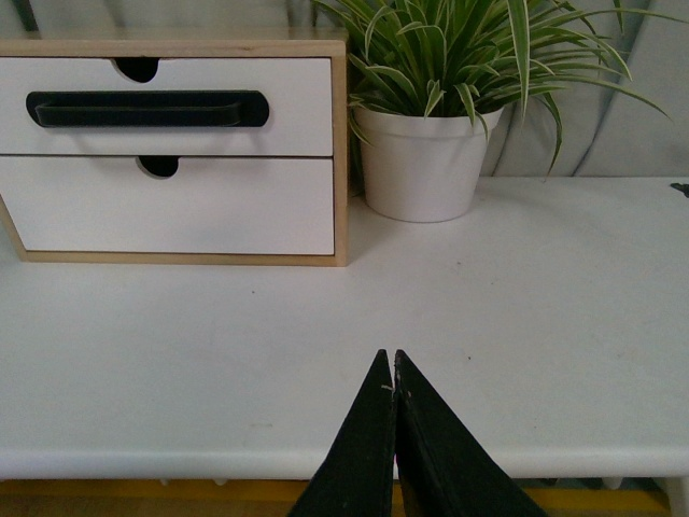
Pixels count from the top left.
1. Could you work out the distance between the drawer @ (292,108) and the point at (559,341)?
29.4 cm.
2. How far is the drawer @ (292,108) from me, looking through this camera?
35.9 cm.
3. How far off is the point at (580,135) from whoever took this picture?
61.2 cm.
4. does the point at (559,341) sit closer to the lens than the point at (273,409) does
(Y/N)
N.
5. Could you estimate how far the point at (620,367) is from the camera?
32.5 cm.
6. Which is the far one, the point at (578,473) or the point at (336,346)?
The point at (336,346).
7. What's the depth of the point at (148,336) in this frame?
35.8 cm.
